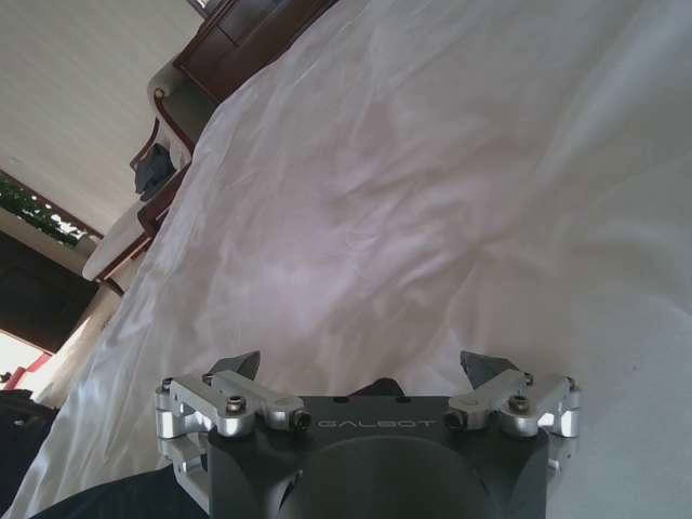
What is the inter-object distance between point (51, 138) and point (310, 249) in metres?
4.152

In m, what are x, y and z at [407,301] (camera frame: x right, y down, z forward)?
(0.046, 0.027, 0.297)

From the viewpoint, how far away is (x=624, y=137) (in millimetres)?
245

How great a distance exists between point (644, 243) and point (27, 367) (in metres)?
5.529

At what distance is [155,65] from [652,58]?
11.974 feet

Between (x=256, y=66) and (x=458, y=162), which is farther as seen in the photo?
(x=256, y=66)

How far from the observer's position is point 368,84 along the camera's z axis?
1.828ft

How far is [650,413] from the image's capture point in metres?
0.166

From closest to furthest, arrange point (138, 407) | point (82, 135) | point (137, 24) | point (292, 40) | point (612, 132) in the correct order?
point (612, 132) → point (138, 407) → point (292, 40) → point (137, 24) → point (82, 135)

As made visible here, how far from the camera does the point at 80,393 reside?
0.634 meters

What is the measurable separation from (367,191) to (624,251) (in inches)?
9.40

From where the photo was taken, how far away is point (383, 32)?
64.4 centimetres

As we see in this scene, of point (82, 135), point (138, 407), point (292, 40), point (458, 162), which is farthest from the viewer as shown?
point (82, 135)

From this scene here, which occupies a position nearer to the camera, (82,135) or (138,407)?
(138,407)

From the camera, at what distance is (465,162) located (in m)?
0.336

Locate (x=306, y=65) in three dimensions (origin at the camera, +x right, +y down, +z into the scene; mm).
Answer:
(-75, -424, 902)

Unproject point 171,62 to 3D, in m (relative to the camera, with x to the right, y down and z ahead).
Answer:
(-1.129, -1.334, 2.780)

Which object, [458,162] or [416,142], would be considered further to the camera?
[416,142]

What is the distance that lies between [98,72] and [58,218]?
2136mm

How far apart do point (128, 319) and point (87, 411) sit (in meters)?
0.159

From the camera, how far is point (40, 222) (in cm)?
465.6

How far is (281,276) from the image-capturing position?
1.397 ft

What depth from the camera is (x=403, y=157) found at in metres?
0.398
